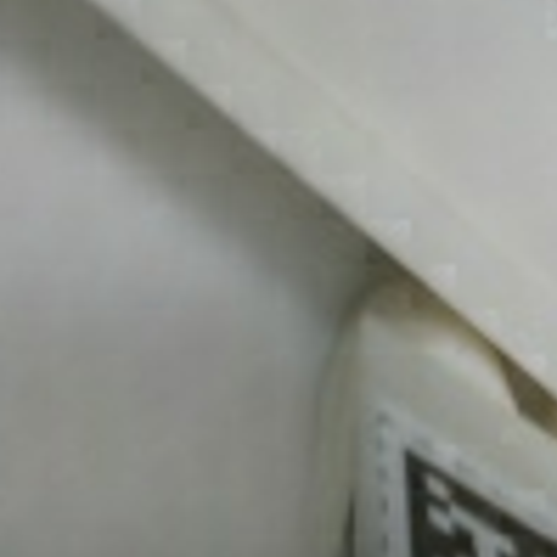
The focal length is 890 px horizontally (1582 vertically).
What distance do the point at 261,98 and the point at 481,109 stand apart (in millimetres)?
29

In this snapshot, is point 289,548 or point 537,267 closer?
point 537,267

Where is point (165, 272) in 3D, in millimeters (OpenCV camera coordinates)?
(-18, 0, 150)

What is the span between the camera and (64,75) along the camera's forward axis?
14.8 centimetres

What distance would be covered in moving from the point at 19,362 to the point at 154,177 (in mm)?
29

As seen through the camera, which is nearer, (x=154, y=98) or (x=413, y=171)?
(x=413, y=171)

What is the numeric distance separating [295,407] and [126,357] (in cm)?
2.8

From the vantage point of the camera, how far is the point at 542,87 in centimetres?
11.5

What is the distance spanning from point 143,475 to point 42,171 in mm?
32

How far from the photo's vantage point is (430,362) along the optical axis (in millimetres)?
122

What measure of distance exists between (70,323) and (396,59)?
6.4cm

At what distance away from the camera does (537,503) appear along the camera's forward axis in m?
0.102

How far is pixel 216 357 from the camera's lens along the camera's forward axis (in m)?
0.151

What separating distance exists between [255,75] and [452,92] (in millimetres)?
26

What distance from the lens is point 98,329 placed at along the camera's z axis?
15.2cm

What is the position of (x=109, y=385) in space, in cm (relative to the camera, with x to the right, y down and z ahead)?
(-2.8, 1.0, 15.3)

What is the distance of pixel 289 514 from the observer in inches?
6.05

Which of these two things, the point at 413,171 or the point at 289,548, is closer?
the point at 413,171

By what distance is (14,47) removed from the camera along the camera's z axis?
0.485ft

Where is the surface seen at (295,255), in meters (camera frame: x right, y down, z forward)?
(0.003, -0.002, 0.148)

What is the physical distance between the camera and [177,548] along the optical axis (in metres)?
0.156
